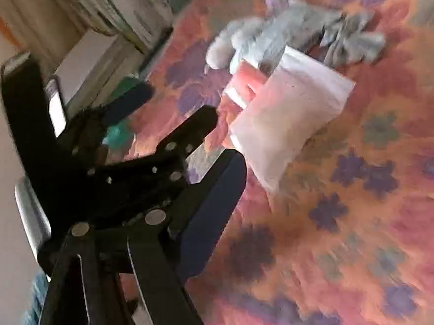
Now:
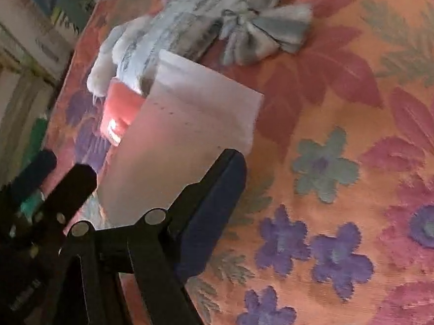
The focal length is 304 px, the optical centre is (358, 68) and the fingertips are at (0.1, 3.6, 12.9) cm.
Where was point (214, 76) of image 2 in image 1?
[323, 68]
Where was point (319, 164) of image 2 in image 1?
[378, 128]
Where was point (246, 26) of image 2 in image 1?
[341, 41]
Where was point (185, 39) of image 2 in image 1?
[295, 41]
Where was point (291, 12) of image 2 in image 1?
[372, 37]
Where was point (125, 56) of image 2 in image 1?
[244, 44]
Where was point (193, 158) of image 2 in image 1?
[304, 116]
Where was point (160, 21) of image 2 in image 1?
[274, 25]
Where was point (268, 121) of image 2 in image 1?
[350, 101]
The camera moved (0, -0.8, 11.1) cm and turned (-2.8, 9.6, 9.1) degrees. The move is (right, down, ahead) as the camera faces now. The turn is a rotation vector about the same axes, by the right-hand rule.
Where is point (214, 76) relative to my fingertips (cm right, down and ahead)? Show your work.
Same point in image 1: (323, 68)
Lens distortion: too large to triangulate
Estimated depth ≈ 14.1 cm
Right of the camera ≈ -7.3 cm
Down from the camera ≈ 0.4 cm
From the fingertips = (right, down, depth) - fingertips = (-7.3, 0.4, 14.1) - (0.1, 3.6, 12.9) = (-7.4, -3.2, 1.2) cm
Between the fingers? no
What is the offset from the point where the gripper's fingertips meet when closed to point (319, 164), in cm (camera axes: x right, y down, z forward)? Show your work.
Same point in image 1: (378, 128)
Lens distortion: small
Corrected for the turn = (378, 128) rotated by (2.8, -9.6, -9.1) degrees = (335, 113)
Disparity in y = 113 - 164 = -51 px
Pixels from centre = 113 - 68 = 45 px
Depth = (focal length · move down - pixels from centre · move ahead) / disparity = (304 · (-0.8) - 45 · 11.1) / (-51) = (-243.2 - 499.5) / (-51) = -742.7 / (-51) = 14.6 cm
Right of the camera ≈ -2.0 cm
Down from the camera ≈ 4.8 cm
From the fingertips = (right, down, depth) - fingertips = (-2.0, 4.8, 14.6) - (0.1, 3.6, 12.9) = (-2.1, 1.2, 1.7) cm
Between the fingers? maybe
